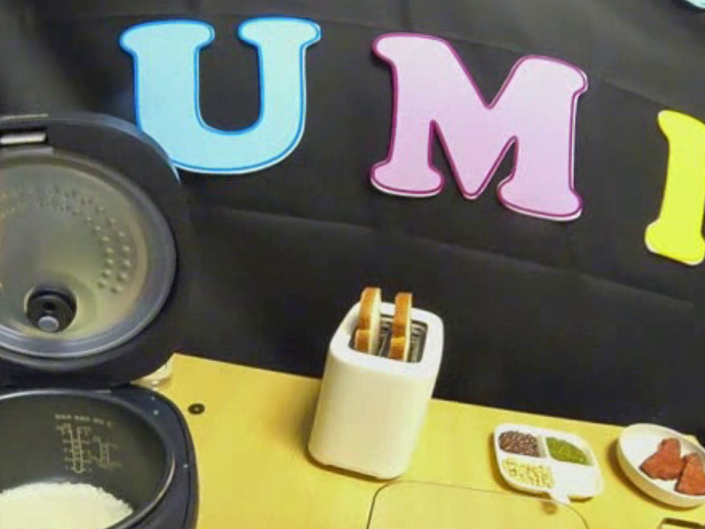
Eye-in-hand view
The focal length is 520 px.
Question: What's the distance from my viewpoint to the surface at x=284, y=113 (centimetres)?
Answer: 78 cm.

Question: For this image, determine the depth of the surface at x=188, y=113. [centimetres]
Answer: 78 cm.

Question: Would the surface at x=334, y=415 be more than 110 cm from the camera in this shot? Return a boolean.
Answer: False

Question: In this picture, how far from the camera is the surface at x=245, y=210 (centimetres)?
Answer: 81 cm.

Question: What is the true 3D distance from the surface at x=188, y=113 to the surface at x=245, y=210 (centimetres)?
Answer: 21 cm.

Question: Estimate, in the real 3D scene, the distance from the surface at x=84, y=106 to the surface at x=391, y=197. [centimetres]
Answer: 54 cm.

Question: How far from the surface at x=242, y=528 is the surface at x=334, y=415 (centimetres)?
Answer: 17 cm.

Question: Find the depth of the surface at x=242, y=528. [centimetres]
Answer: 43 cm.

